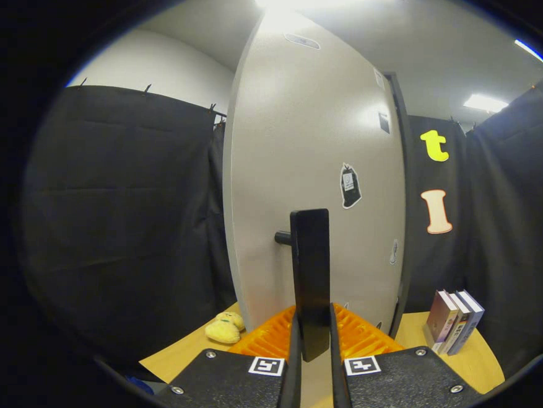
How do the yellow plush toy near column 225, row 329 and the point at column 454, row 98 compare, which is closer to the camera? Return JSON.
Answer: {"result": "yellow plush toy near column 225, row 329"}
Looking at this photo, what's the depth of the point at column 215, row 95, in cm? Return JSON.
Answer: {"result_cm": 169}
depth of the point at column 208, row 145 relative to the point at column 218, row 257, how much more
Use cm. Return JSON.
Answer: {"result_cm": 21}
